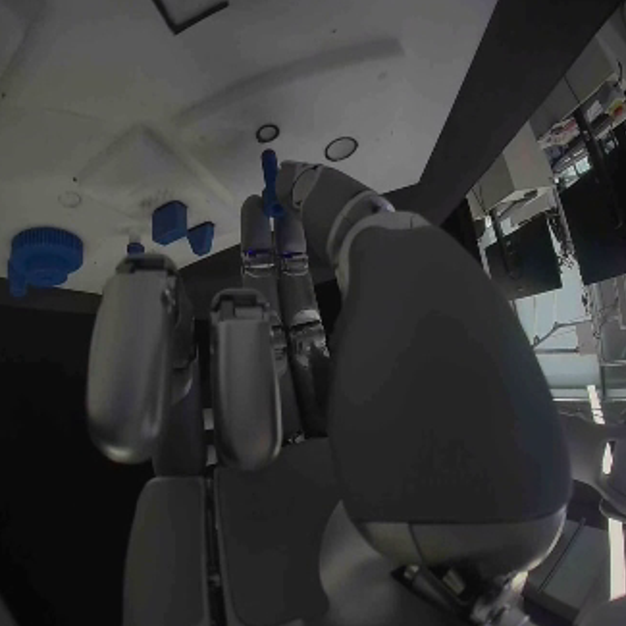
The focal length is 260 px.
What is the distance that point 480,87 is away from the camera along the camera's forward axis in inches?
4.83

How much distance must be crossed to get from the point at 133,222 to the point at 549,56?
0.305 m

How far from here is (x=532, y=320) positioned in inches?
114.92

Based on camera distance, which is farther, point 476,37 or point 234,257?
point 234,257

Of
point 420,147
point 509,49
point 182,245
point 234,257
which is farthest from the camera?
point 234,257

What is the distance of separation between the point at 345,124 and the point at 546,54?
14.8cm

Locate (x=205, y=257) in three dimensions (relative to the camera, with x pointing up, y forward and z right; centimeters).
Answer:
(4.9, 27.9, -12.3)

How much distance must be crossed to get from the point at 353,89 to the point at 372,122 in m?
0.033

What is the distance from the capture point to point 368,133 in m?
0.147

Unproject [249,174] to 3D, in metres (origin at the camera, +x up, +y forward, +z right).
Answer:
(0.070, 0.155, -0.042)

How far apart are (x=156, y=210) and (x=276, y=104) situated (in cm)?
10.0

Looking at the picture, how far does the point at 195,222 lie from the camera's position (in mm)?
183

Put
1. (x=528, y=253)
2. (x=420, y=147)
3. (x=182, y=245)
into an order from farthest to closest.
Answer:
(x=528, y=253) → (x=182, y=245) → (x=420, y=147)

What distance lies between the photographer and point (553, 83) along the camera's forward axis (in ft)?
0.371

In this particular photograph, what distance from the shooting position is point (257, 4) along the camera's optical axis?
0.212 feet

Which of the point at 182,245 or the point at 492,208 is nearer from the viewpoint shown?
the point at 182,245

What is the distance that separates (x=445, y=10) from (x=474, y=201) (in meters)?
1.703

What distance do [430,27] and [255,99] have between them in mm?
86

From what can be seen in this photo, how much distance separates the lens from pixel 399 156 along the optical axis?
18.6 cm

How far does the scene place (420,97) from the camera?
125 mm

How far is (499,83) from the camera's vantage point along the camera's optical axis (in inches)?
4.65

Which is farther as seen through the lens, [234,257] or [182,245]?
[234,257]

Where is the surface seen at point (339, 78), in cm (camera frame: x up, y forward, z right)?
(8.7, 9.9, 1.0)
